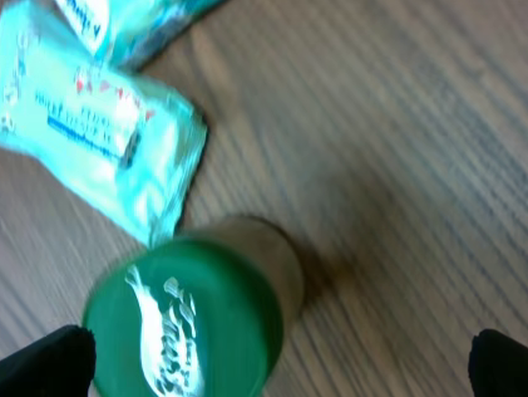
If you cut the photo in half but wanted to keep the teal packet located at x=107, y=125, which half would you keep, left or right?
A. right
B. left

B. left

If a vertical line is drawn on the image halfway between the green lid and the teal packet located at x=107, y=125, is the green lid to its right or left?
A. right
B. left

A. right

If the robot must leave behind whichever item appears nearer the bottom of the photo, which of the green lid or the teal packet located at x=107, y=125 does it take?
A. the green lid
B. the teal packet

B. the teal packet

